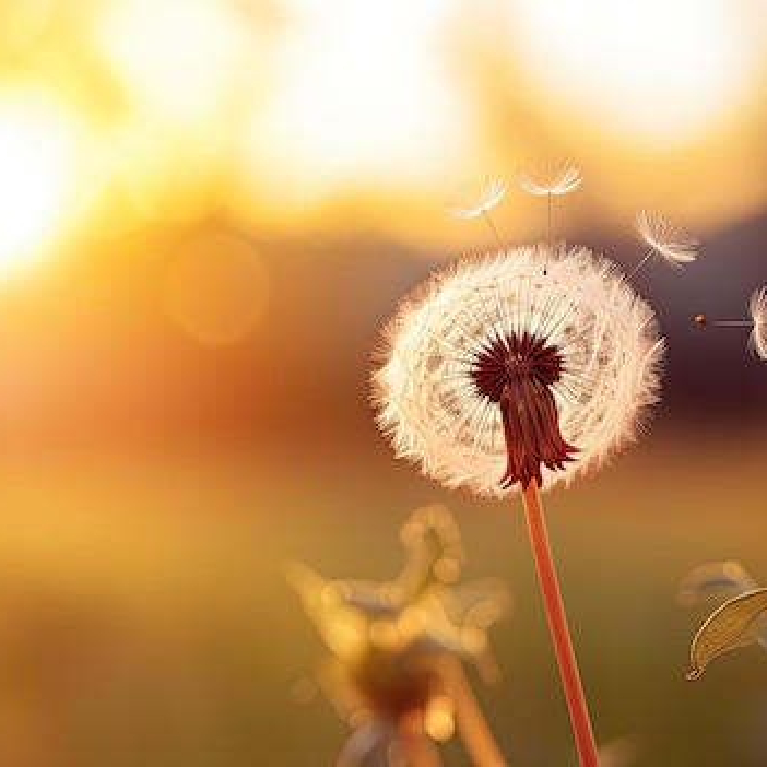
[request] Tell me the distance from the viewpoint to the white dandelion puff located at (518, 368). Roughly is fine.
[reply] Roughly 36 cm.
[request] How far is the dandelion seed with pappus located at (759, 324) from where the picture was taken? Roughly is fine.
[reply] 35 cm.
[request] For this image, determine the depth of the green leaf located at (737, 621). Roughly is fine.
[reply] About 33 cm.
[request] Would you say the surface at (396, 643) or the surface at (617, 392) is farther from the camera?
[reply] The surface at (396, 643) sits farther back.
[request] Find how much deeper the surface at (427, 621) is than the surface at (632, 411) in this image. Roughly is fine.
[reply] by 6 cm
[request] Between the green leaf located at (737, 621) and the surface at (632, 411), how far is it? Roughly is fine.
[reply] Straight line: 5 cm.
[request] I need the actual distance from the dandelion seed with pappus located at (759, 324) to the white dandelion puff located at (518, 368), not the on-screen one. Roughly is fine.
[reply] Somewhere around 4 cm.
